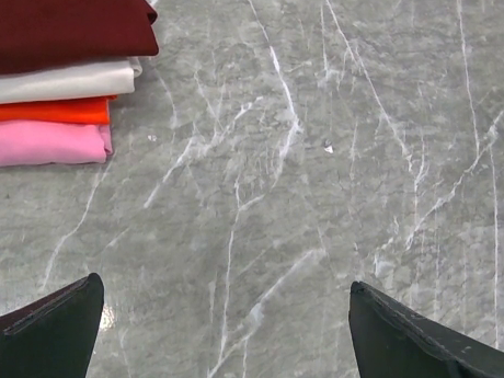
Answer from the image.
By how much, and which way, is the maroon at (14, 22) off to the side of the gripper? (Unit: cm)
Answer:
left: 13.9
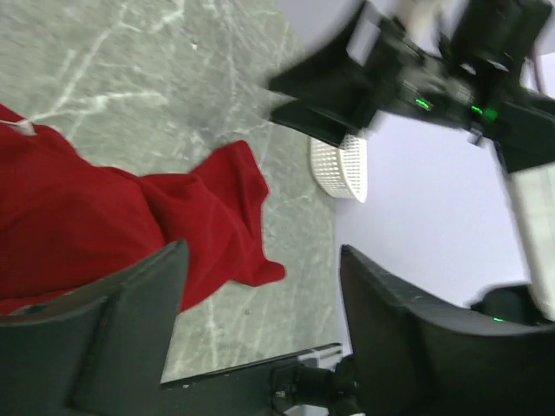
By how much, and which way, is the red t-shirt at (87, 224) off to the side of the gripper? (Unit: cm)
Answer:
left: 12.4
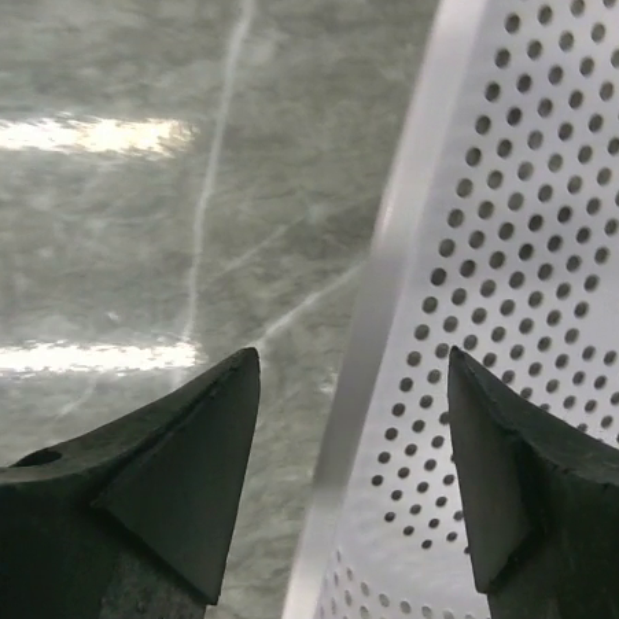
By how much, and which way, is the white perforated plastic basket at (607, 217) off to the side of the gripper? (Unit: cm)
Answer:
right: 10.0
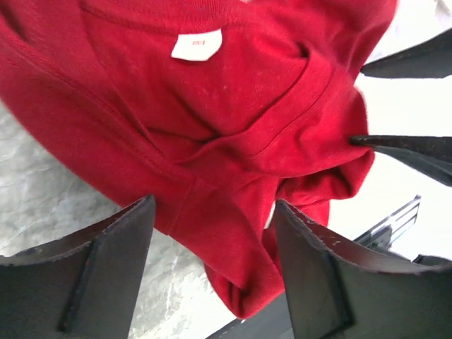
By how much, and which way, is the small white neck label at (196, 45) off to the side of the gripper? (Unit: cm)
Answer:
left: 1.0
